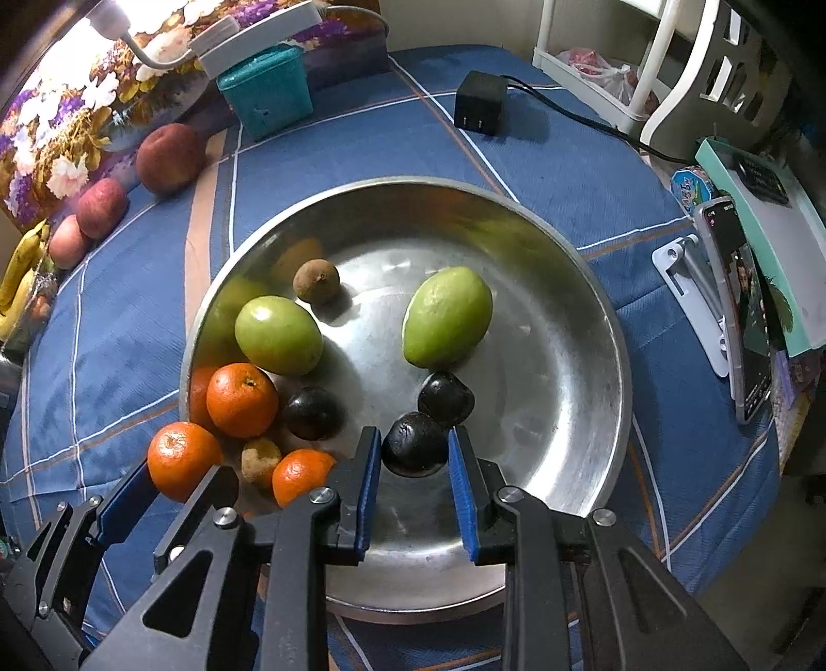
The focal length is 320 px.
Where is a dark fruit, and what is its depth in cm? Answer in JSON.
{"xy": [414, 448], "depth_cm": 11.6}
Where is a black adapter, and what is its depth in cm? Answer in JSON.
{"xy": [480, 96], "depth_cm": 18.6}
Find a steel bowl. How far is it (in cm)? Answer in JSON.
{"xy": [549, 378], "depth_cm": 16.2}
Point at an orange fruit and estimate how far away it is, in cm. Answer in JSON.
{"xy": [302, 472], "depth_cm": 12.9}
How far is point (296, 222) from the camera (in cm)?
16.8
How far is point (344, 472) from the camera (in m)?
0.095
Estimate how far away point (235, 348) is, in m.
0.165
